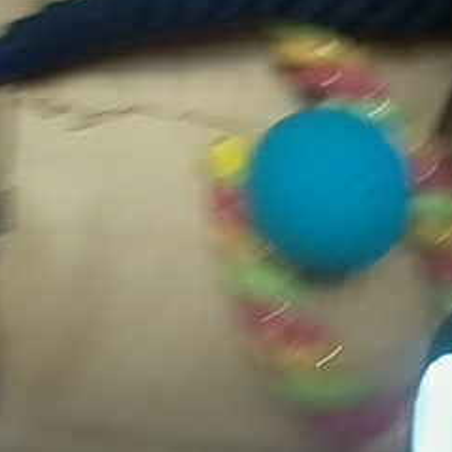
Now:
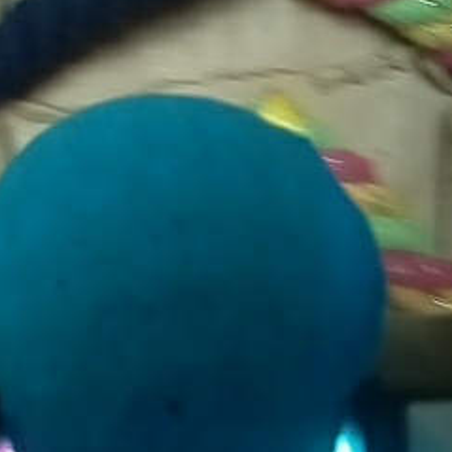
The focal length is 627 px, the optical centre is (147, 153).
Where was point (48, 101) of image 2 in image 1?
[49, 95]
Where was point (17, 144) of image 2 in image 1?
[4, 123]
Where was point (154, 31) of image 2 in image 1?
[151, 66]
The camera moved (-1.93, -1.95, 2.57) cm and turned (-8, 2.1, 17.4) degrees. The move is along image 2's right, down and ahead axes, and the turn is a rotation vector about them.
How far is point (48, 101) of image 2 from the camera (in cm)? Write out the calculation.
Match in image 1: (49, 95)
Lens distortion: small
Corrected for the turn = (49, 95) rotated by (8, -2.1, -17.4) degrees = (-3, 42)
Shift in y = 42 - 101 = -59 px
Pixels from centre = 42 - 153 = -111 px
Depth = (focal length × move down - pixels from centre × move ahead) / shift = (627 × (-1.95) - (-111) × 2.57) / (-59) = (-1222.65 - (-285.27)) / (-59) = -937.38 / (-59) = 15.9 cm
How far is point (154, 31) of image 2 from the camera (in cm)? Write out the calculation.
Match in image 1: (151, 66)
Lens distortion: small
Corrected for the turn = (151, 66) rotated by (8, -2.1, -17.4) degrees = (88, -18)
Shift in x = 88 - 154 = -66 px
Pixels from centre = 88 - 147 = -59 px
Depth = (focal length × move right - pixels from centre × move ahead) / shift = (627 × (-1.93) - (-59) × 2.57) / (-66) = (-1210.11 - (-151.63)) / (-66) = -1058.48 / (-66) = 16.0 cm
